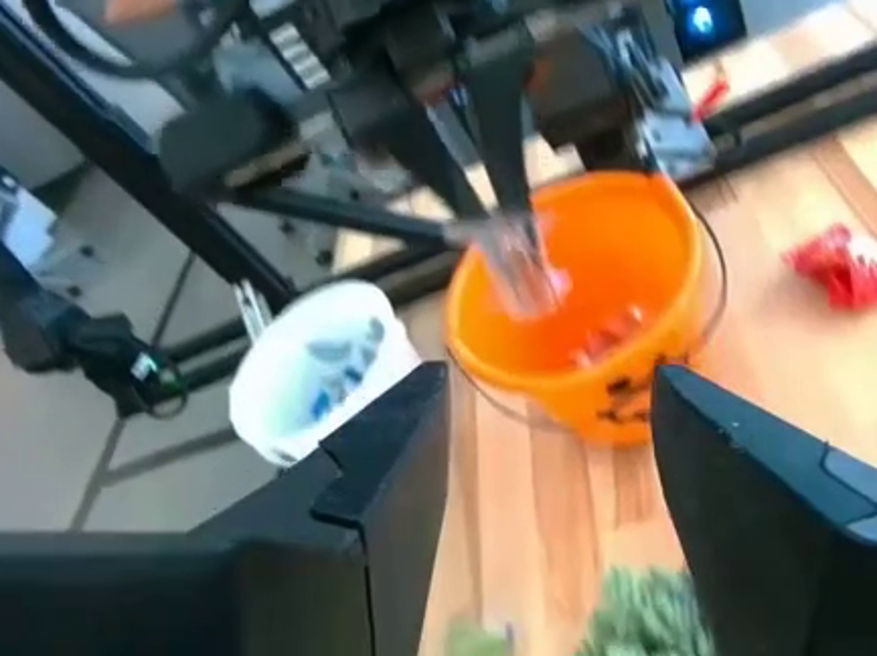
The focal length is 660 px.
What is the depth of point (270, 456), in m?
0.467
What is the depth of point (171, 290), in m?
2.813
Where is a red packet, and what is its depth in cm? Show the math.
Pixel: (843, 260)
Endpoints: (827, 292), (876, 241)
Span in pixels = √((876 − 827)² + (292 − 241)²) = 71 px
True span ≈ 5.0 cm
Depth = focal length × true span ÷ span in pixels = 660 × 5.0 ÷ 71 = 46.5 cm
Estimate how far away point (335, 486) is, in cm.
6.5
